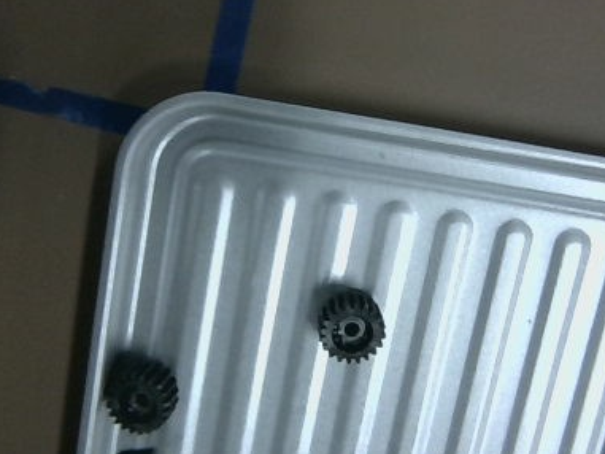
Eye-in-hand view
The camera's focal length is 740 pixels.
In this image, the depth of the spot at column 164, row 30 is roughly 229 millimeters.
The spot at column 597, row 350 appears at a camera distance of 253 millimeters.
Seen from the camera, the spot at column 572, row 364 lies at a depth of 254 millimeters.
The estimated depth of the spot at column 7, row 330 from the camera is 252 millimeters.
